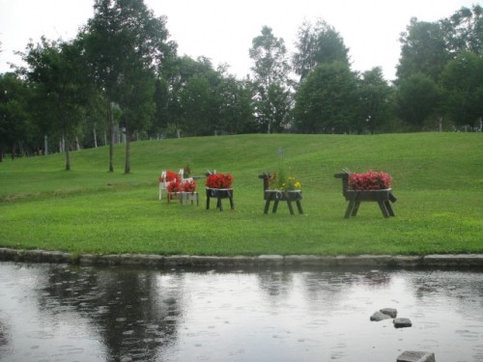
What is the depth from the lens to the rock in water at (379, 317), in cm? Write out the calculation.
Opposite edges: (369, 320), (389, 315)
Real size parallel to the image plane ≈ 25.2 cm
Size in the image = √((389 - 369)² + (320 - 315)²) = 21 px
Focal length ≈ 560 px
Depth = focal length · real size / size in the image = 560 · 25.2 / 21 = 672.0 cm
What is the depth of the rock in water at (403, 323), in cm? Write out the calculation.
Opposite edges: (393, 323), (411, 322)
Real size parallel to the image plane ≈ 22.5 cm
Size in the image = √((411 - 393)² + (323 - 322)²) = 18 px
Depth = focal length · real size / size in the image = 560 · 22.5 / 18 = 700.0 cm
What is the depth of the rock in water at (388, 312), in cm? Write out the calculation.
Opposite edges: (380, 308), (396, 316)
Real size parallel to the image plane ≈ 22.5 cm
Size in the image = √((396 - 380)² + (316 - 308)²) = 18 px
Depth = focal length · real size / size in the image = 560 · 22.5 / 18 = 700.0 cm
